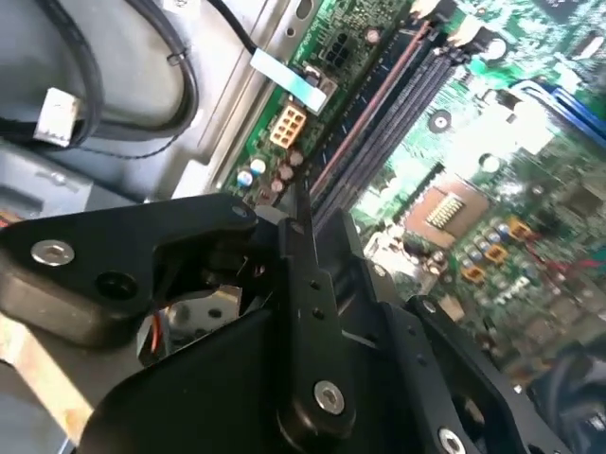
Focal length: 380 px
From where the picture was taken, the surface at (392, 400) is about 7 centimeters away.
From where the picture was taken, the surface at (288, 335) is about 7 centimeters away.
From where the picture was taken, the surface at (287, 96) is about 18 centimeters away.
